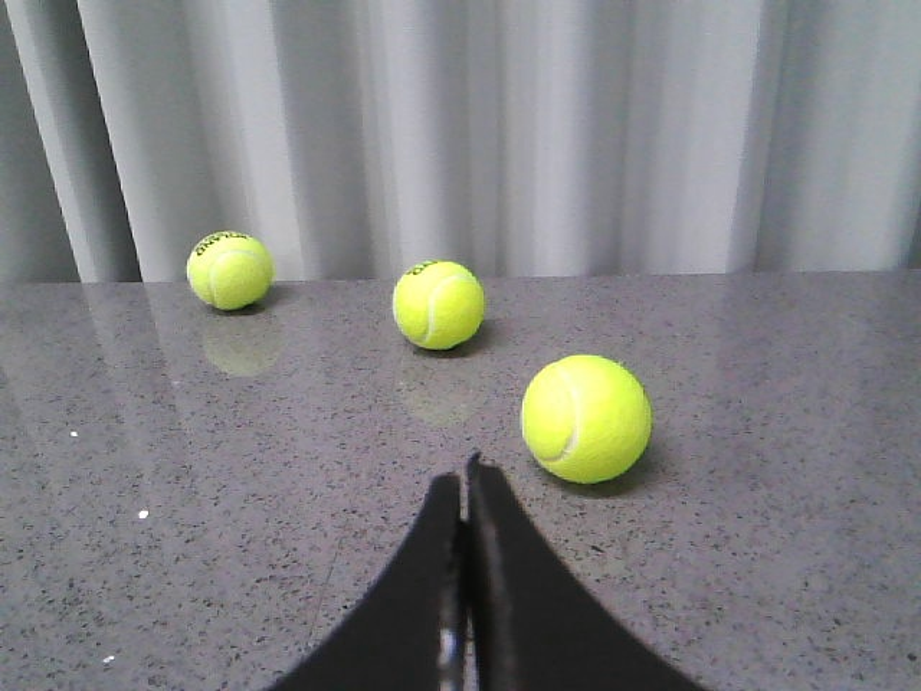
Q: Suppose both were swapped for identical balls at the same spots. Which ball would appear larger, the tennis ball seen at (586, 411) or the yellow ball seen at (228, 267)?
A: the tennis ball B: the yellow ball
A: A: the tennis ball
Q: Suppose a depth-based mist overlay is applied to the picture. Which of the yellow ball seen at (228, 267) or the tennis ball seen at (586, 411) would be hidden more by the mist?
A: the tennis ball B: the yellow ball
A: B: the yellow ball
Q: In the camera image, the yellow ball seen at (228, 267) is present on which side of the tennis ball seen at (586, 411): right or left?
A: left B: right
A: A: left
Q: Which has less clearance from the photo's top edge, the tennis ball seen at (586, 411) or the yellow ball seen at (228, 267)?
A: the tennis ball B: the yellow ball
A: B: the yellow ball
